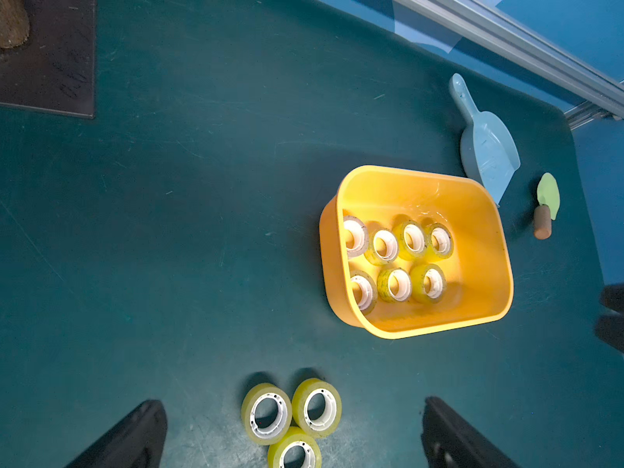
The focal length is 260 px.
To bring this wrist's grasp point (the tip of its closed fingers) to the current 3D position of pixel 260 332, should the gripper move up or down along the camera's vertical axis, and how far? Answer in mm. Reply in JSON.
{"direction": "down", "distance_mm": 37}

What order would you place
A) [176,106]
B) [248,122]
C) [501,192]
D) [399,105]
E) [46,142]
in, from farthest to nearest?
[501,192]
[399,105]
[248,122]
[176,106]
[46,142]

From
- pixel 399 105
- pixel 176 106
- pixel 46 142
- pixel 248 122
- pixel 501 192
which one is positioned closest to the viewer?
pixel 46 142

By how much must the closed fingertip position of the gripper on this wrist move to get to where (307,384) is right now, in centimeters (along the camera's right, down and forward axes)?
(0.1, 8.5, 16.1)

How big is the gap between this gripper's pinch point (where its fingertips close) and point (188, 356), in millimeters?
173

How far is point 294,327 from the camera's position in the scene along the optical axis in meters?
0.270

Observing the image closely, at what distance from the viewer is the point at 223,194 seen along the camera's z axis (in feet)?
0.880

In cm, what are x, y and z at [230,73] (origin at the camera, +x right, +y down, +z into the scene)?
(-9.4, -17.1, 30.2)

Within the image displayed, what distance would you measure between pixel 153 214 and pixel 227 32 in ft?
0.730

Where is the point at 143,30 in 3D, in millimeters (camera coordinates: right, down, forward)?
(-175, -196, 270)

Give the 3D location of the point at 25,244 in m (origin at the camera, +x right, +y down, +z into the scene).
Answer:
(-0.226, 0.007, 0.191)

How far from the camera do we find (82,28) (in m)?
0.243

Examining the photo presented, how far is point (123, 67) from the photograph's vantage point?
0.253m

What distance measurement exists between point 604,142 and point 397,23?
550mm

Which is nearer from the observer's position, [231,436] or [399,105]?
[231,436]

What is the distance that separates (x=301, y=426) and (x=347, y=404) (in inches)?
2.46

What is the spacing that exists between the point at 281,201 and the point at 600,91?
69.5 centimetres

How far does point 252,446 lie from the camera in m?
0.229

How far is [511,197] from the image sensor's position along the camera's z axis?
0.491 m

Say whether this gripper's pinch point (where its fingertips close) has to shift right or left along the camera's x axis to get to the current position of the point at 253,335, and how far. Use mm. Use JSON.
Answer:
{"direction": "left", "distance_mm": 52}

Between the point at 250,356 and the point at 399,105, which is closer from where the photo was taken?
the point at 250,356

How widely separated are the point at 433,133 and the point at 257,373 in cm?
41.1

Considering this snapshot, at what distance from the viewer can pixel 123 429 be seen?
6.9 centimetres

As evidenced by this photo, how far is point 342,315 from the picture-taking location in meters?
0.276

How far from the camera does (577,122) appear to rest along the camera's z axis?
2.173 ft

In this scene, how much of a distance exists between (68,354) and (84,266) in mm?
64

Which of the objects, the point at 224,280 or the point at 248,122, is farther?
the point at 248,122
